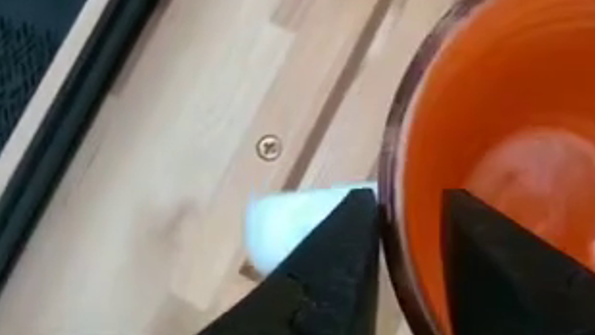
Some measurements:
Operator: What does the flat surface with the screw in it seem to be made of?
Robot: It seems to be made of light-coloured wood.
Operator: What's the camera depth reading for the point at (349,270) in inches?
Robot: 3.0
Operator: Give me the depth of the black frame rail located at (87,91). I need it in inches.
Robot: 15.2
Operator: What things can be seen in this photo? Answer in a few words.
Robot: Orange container, white object, screw, black strip, gripper fingers
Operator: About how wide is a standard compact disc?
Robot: A standard compact disc is 12 centimetres across.
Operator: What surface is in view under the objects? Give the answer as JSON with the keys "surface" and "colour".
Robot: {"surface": "wooden boards", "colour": "light tan"}
